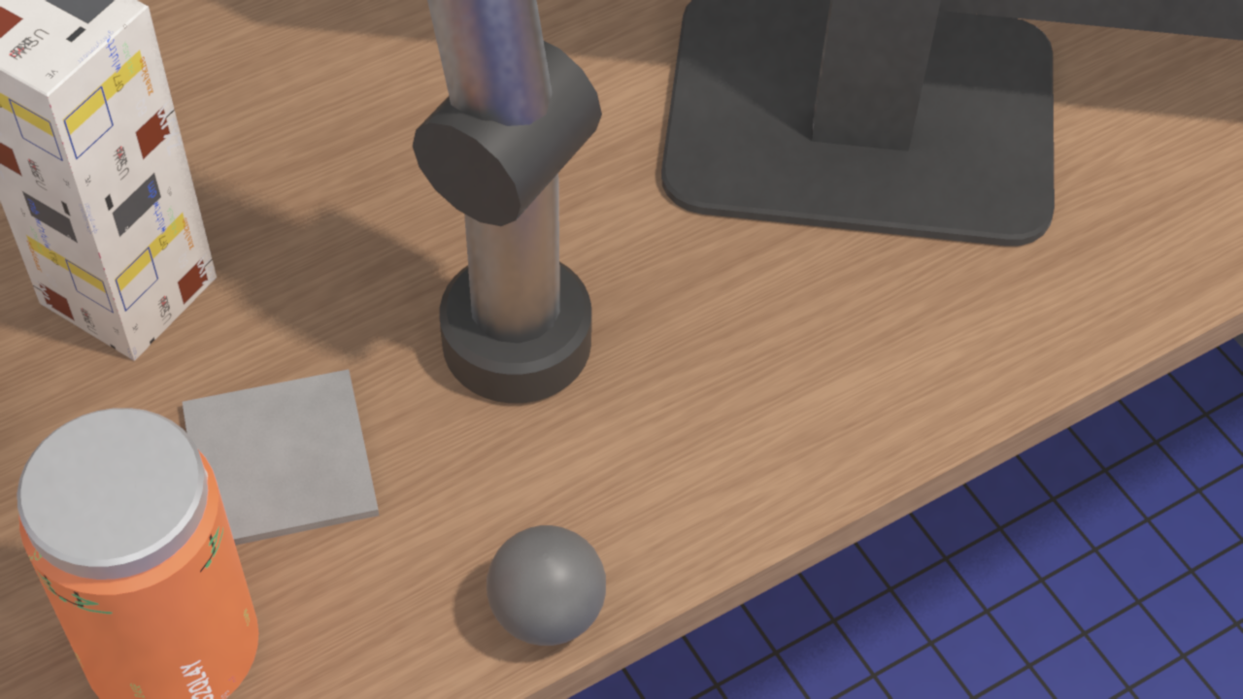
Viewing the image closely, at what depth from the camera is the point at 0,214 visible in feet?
3.552

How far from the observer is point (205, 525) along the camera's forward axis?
819mm

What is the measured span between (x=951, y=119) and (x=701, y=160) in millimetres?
148

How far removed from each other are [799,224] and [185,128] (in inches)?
13.96

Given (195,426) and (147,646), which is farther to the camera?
(195,426)

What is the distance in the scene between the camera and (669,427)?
1.012 meters

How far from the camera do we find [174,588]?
0.817 meters

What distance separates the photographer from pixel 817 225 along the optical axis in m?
1.086

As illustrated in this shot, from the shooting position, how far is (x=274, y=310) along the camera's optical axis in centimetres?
104.9

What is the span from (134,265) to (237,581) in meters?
0.196

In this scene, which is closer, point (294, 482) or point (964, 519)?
point (294, 482)

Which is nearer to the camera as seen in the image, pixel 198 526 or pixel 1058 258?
pixel 198 526

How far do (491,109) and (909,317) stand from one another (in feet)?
0.996

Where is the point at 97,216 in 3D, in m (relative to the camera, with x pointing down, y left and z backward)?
(-0.063, 0.250, -0.936)

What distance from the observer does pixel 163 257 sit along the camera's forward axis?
1004 millimetres

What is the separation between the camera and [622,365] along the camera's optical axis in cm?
103.3

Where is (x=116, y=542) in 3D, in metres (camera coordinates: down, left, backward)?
(0.078, 0.205, -0.794)

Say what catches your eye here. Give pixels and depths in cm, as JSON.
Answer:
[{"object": "monitor", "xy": [871, 116], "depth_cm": 108.8}, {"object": "ball", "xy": [546, 585], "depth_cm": 89.8}]
